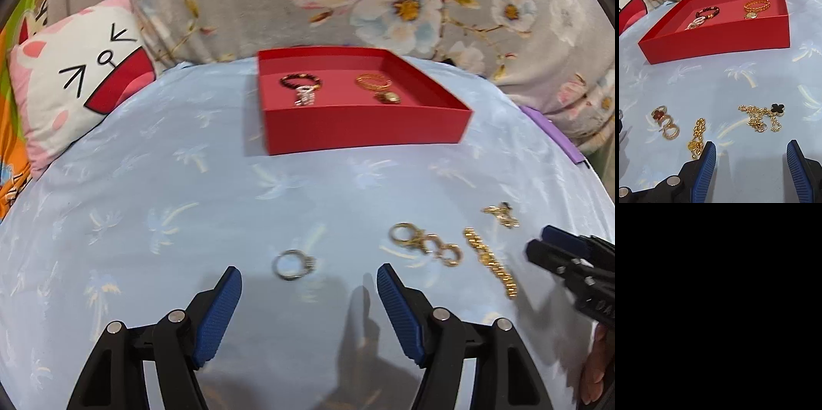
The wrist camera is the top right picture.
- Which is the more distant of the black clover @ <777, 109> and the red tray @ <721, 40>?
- The red tray.
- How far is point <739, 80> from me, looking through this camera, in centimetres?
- Around 20.7 centimetres.
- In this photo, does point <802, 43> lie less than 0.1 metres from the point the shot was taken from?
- No.
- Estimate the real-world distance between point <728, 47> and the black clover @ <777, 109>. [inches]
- Around 5.0 inches.
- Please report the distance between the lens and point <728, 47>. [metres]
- Around 0.247 metres.
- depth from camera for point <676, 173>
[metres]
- Around 0.146 metres.
